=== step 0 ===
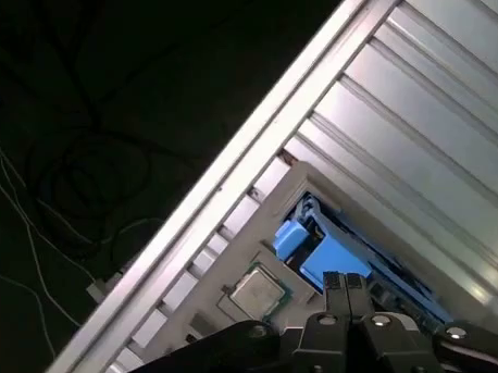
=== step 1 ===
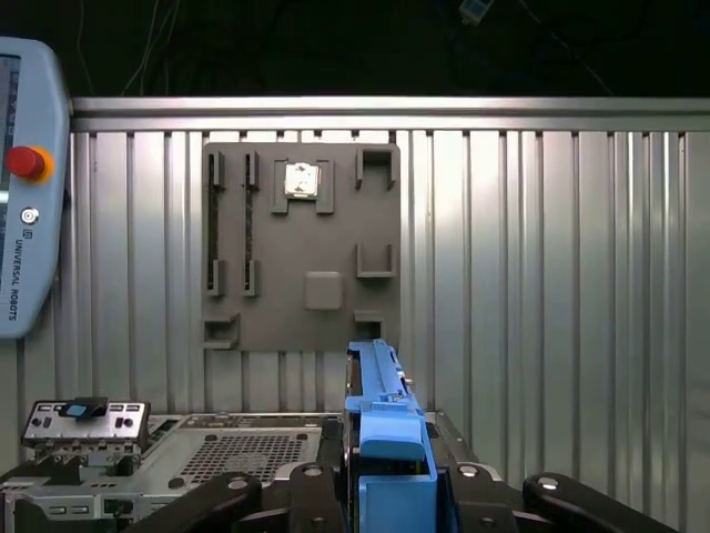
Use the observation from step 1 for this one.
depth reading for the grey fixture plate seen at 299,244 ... 46.0 cm
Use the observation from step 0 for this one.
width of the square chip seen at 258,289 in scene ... 3.5 cm
